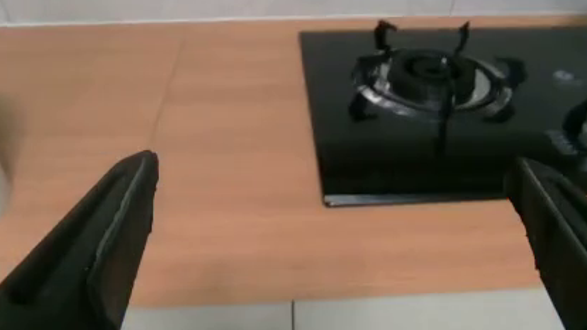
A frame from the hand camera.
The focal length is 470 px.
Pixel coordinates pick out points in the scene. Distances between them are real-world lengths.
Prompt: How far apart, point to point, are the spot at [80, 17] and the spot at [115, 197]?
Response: Roughly 32.3 inches.

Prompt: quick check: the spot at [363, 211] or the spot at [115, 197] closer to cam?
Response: The spot at [115, 197].

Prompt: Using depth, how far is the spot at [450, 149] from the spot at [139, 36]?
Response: Roughly 20.2 inches.

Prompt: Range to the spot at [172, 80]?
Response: Roughly 25.1 inches.

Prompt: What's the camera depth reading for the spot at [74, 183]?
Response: Roughly 18.7 inches.

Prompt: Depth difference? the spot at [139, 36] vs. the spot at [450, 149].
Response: Roughly 9.0 inches.

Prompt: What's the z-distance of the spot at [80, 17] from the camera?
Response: Roughly 31.9 inches.

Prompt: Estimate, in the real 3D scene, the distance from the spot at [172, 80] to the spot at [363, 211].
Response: Roughly 13.4 inches.

